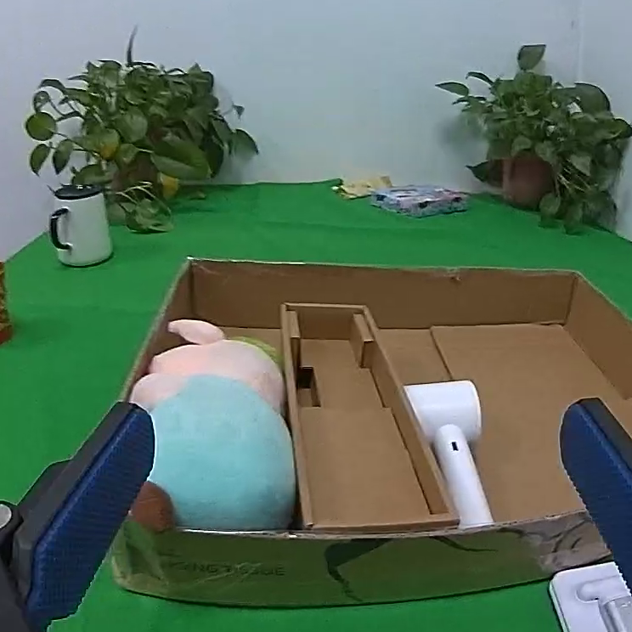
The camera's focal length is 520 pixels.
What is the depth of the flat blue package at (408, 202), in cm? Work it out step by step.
Actual size ≈ 21.2 cm
Endpoints: (371, 202), (467, 202)
Size in the image = 467 − 371 = 96 px
Depth = focal length × actual size / size in the image = 520 × 21.2 / 96 = 114.8 cm
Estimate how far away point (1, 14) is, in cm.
106.4
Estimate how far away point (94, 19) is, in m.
1.11
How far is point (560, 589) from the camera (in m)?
0.25
